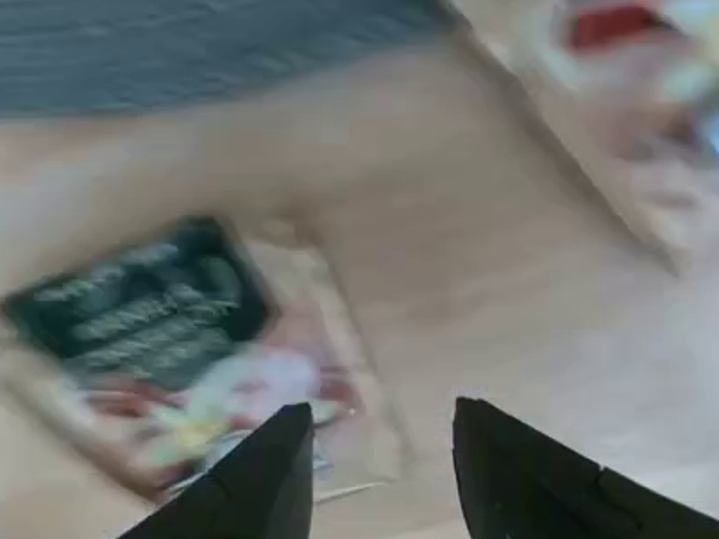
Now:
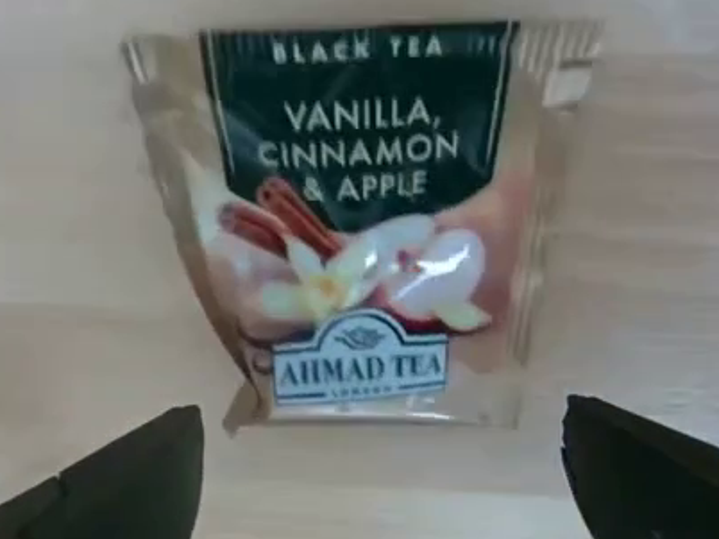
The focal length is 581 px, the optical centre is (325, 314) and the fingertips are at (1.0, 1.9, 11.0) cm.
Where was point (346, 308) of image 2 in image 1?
[217, 438]
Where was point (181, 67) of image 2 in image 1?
out of view
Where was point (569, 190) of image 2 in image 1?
[347, 294]
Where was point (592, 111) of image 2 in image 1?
[329, 231]
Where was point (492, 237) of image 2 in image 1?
[308, 347]
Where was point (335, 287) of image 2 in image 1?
[201, 426]
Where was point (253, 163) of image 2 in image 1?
[85, 369]
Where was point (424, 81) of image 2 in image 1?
[180, 271]
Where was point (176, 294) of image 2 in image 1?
[83, 473]
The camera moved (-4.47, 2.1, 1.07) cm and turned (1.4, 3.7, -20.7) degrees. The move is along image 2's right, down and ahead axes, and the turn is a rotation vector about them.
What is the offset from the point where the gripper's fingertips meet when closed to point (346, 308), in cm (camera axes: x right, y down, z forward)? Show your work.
Match in image 1: (217, 438)
Lens distortion: small
Corrected for the turn = (217, 438) rotated by (-1.4, -3.7, 20.7) degrees = (137, 401)
Disparity in x = 137 - 346 = -209 px
Pixels from centre = 137 - 325 = -188 px
Depth = (focal length · move right - pixels from centre · move ahead) / disparity = (581 · (-4.47) - (-188) · 1.07) / (-209) = (-2597.07 - (-201.16)) / (-209) = -2395.91 / (-209) = 11.5 cm
Right of the camera = (x - centre x) · depth / focal length = (346 - 325) · 11.5 / 581 = 0.4 cm
Down from the camera = (y - centre y) · depth / focal length = (308 - 314) · 11.5 / 581 = -0.1 cm
Offset = (right, down, depth) - fingertips = (0.4, -0.1, 11.5) - (1.0, 1.9, 11.0) = (-0.6, -2.0, 0.5) cm
Between the fingers? maybe
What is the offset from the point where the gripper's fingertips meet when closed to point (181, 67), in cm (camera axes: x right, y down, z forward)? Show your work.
Match in image 1: out of view, so can't triangulate
Depth ≈ 9.4 cm
Right of the camera = (x - centre x) · depth / focal length = (181 - 325) · 9.4 / 581 = -2.3 cm
Down from the camera = (y - centre y) · depth / focal length = (67 - 314) · 9.4 / 581 = -4.0 cm
Offset = (right, down, depth) - fingertips = (-2.3, -4.0, 9.4) - (1.0, 1.9, 11.0) = (-3.3, -5.9, -1.6) cm
Between the fingers? no
